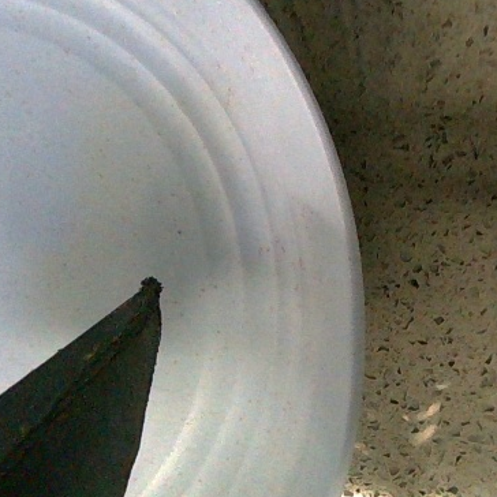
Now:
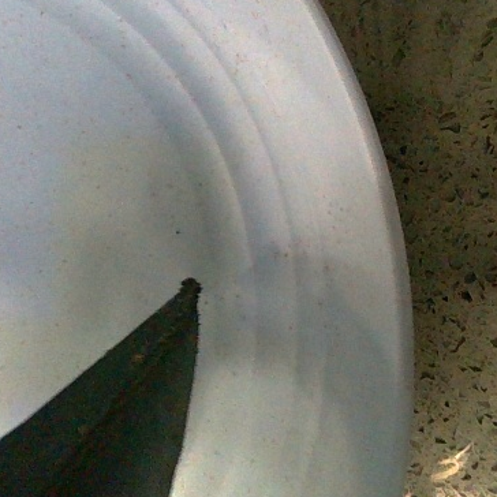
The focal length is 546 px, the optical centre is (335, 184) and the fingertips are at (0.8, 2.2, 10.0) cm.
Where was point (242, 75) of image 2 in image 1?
[232, 105]
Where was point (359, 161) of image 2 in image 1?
[324, 173]
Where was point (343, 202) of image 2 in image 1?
[313, 207]
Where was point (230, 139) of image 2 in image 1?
[222, 157]
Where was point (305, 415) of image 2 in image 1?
[282, 381]
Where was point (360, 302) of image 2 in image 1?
[325, 289]
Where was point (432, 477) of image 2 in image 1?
[388, 431]
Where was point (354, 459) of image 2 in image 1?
[320, 415]
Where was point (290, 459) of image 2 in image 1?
[270, 415]
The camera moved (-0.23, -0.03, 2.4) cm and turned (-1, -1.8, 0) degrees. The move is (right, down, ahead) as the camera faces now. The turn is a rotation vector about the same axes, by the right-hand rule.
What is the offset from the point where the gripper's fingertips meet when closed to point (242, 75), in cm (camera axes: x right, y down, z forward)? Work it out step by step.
Match in image 1: (232, 105)
Lens distortion: small
With the camera's turn undone = (232, 105) rotated by (1, 1.8, 0) degrees = (249, 96)
Disparity in y = 96 - 75 = 21 px
Pixels from centre = 96 - 184 = -88 px
Depth = (focal length * move down - pixels from centre * move ahead) / disparity = (546 * (-0.03) - (-88) * 2.4) / 21 = (-16.38 - (-211.2)) / 21 = 194.82 / 21 = 9.3 cm
Right of the camera = (x - centre x) * depth / focal length = (242 - 335) * 9.3 / 546 = -1.6 cm
Down from the camera = (y - centre y) * depth / focal length = (75 - 184) * 9.3 / 546 = -1.9 cm
Offset = (right, down, depth) - fingertips = (-1.6, -1.9, 9.3) - (0.8, 2.2, 10.0) = (-2.4, -4.1, -0.7) cm
Would closing now pinch that exact spot? no
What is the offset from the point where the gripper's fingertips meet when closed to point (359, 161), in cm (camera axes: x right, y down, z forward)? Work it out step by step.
Match in image 1: (324, 173)
Lens distortion: small
With the camera's turn undone = (324, 173) rotated by (1, 1.8, 0) degrees = (341, 163)
Disparity in x = 341 - 359 = -18 px
Pixels from centre = 341 - 335 = 6 px
Depth = (focal length * move right - pixels from centre * move ahead) / disparity = (546 * (-0.23) - 6 * 2.4) / (-18) = (-125.58 - 14.4) / (-18) = -139.98 / (-18) = 7.8 cm
Right of the camera = (x - centre x) * depth / focal length = (359 - 335) * 7.8 / 546 = 0.3 cm
Down from the camera = (y - centre y) * depth / focal length = (161 - 184) * 7.8 / 546 = -0.3 cm
Offset = (right, down, depth) - fingertips = (0.3, -0.3, 7.8) - (0.8, 2.2, 10.0) = (-0.5, -2.5, -2.2) cm
Would closing now pinch that exact spot? no
